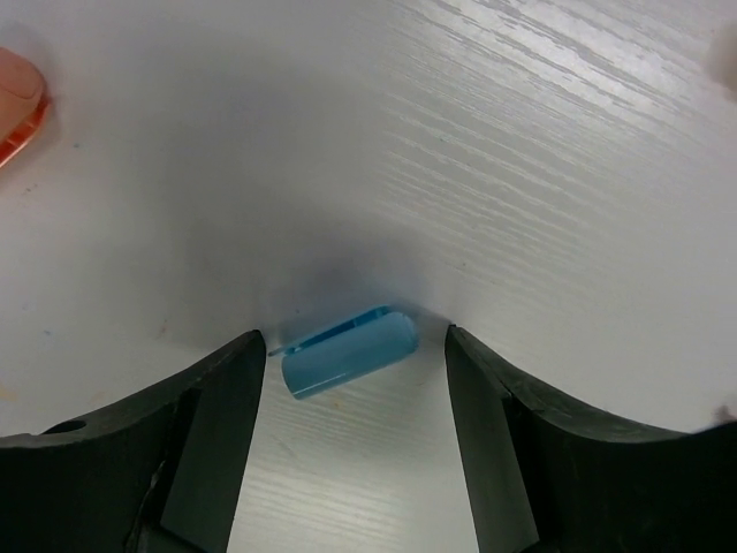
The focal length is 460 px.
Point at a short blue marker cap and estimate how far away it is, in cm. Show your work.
Pixel: (349, 349)
Opposite edges: (283, 378), (414, 323)
Size in pixels = sqrt((414 - 283)^2 + (378 - 323)^2) = 142 px
True size ≈ 4.5 cm
Distance = focal length * true size / size in pixels = 460 * 4.5 / 142 = 14.6 cm
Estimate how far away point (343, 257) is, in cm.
14.4
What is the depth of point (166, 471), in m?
0.078
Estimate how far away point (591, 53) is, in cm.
12.2
